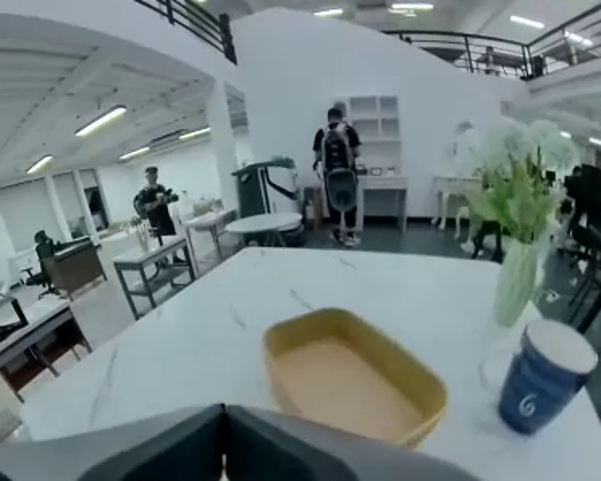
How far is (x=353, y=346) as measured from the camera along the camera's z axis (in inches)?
11.16

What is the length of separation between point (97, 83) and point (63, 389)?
373.0 centimetres

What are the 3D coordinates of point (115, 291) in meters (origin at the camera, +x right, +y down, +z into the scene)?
(-2.613, 0.661, 2.761)

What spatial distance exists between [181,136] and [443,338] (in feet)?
20.71

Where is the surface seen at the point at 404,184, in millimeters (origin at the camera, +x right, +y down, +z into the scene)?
(1409, -761, 3373)

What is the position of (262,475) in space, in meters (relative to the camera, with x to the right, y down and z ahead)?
(-0.009, 0.090, 0.068)

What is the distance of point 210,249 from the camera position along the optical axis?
3.58 meters

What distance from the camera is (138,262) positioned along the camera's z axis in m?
1.66

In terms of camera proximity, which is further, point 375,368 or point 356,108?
point 356,108

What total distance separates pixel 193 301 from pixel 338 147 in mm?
2630

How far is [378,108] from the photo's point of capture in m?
3.41

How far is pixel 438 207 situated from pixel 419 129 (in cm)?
113.2

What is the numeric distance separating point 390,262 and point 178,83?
4.24m

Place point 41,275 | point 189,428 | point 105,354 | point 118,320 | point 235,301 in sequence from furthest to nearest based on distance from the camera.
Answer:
point 41,275, point 118,320, point 235,301, point 105,354, point 189,428

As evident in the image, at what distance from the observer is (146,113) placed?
3667 mm

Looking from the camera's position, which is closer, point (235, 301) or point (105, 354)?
point (105, 354)

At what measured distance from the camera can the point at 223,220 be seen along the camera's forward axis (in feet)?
10.48

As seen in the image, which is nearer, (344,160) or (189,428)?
(189,428)

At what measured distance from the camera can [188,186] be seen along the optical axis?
5.55 m

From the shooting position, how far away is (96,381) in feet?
0.71

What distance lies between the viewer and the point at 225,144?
327.2 cm

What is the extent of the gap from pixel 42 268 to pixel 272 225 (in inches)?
157.03

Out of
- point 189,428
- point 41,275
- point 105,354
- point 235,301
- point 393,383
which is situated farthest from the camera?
point 41,275
